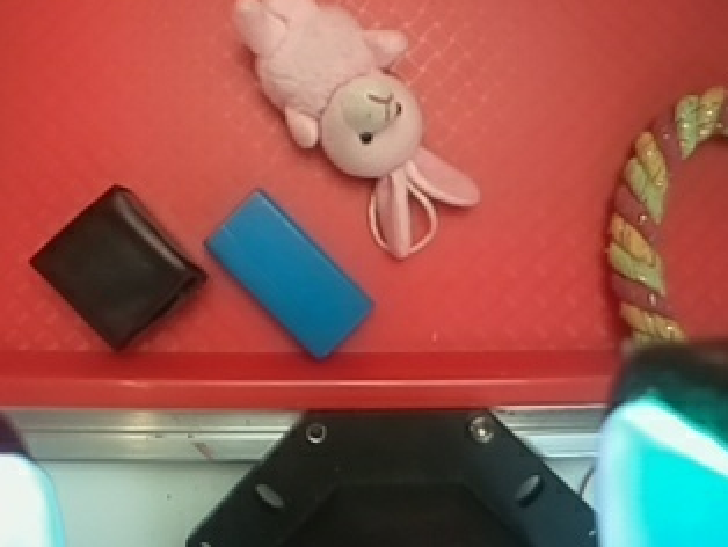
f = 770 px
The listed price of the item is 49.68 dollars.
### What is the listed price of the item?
The listed price of the item is 49.68 dollars.

### Can you tell how far the pink bunny at (351, 112) is from the camera? Measure in cm. No need to be exact. Digits only.
26

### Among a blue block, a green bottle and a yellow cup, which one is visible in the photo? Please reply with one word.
Block

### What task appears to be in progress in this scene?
Possibly picking up or sorting small objects

### Find the distance between the surface at (121, 494) and the camera. Measure in cm. No need to be exact. Digits only.
29

### What's the straight distance from the surface at (386, 286) over to the pink bunny at (351, 112)? Measure in cm. No need to be exact. Digits only.
7

### 20 centimetres — is the surface at (186, 154) closer than that to the camera? True or false?
False.

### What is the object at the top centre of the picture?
A pink plush bunny

